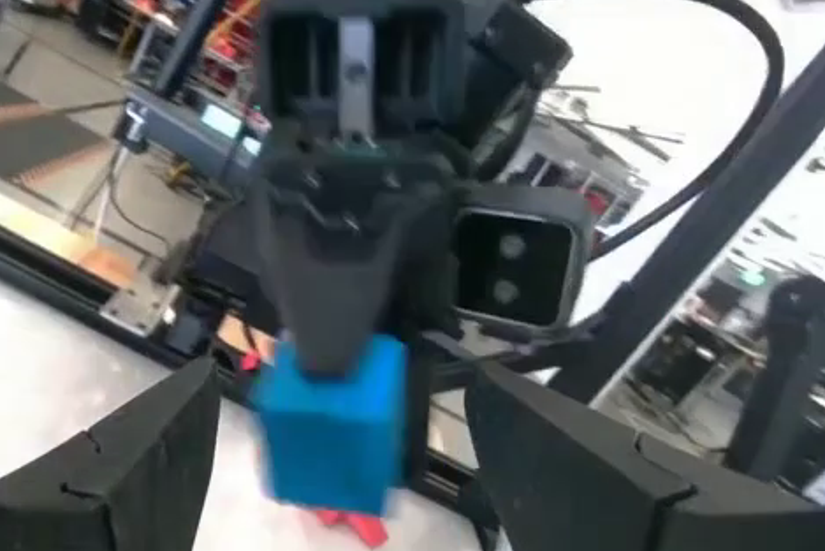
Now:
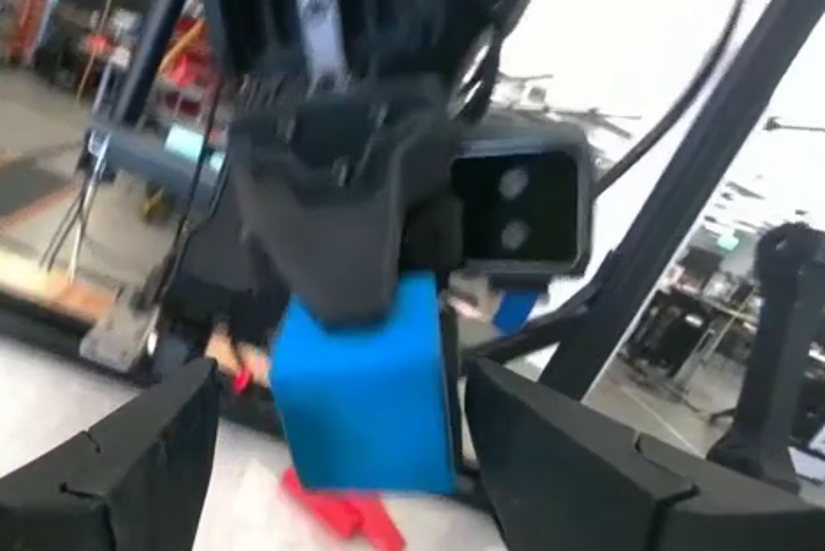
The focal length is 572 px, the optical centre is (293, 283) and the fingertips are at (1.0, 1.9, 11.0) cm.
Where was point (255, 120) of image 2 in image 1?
[284, 162]
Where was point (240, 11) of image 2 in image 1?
[287, 54]
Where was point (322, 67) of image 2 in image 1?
[351, 125]
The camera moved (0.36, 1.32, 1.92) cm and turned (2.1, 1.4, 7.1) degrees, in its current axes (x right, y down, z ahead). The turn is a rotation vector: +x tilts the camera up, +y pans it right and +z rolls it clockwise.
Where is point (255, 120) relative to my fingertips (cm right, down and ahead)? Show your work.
Match in image 1: (284, 162)
Lens distortion: small
Without the rotation = (284, 162) rotated by (-2.1, -1.4, -7.1) degrees = (257, 186)
Disparity in y = 186 - 120 = 66 px
Pixels from centre = 186 - 283 = -97 px
Depth = (focal length * move down - pixels from centre * move ahead) / disparity = (572 * 1.32 - (-97) * 1.92) / 66 = (755.04 - (-186.24)) / 66 = 941.28 / 66 = 14.3 cm
Right of the camera = (x - centre x) * depth / focal length = (255 - 293) * 14.3 / 572 = -0.9 cm
Down from the camera = (y - centre y) * depth / focal length = (120 - 283) * 14.3 / 572 = -4.1 cm
Offset = (right, down, depth) - fingertips = (-0.9, -4.1, 14.3) - (1.0, 1.9, 11.0) = (-1.9, -6.0, 3.3) cm
Would closing now pinch that exact spot? no
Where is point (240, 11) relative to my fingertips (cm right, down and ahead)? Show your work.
Match in image 1: (287, 54)
Lens distortion: small
Without the rotation = (287, 54) rotated by (-2.1, -1.4, -7.1) degrees = (247, 81)
Disparity in y = 81 - 11 = 70 px
Pixels from centre = 81 - 283 = -202 px
Depth = (focal length * move down - pixels from centre * move ahead) / disparity = (572 * 1.32 - (-202) * 1.92) / 70 = (755.04 - (-387.84)) / 70 = 1142.88 / 70 = 16.3 cm
Right of the camera = (x - centre x) * depth / focal length = (240 - 293) * 16.3 / 572 = -1.5 cm
Down from the camera = (y - centre y) * depth / focal length = (11 - 283) * 16.3 / 572 = -7.8 cm
Offset = (right, down, depth) - fingertips = (-1.5, -7.8, 16.3) - (1.0, 1.9, 11.0) = (-2.5, -9.7, 5.3) cm
Would closing now pinch that exact spot? no
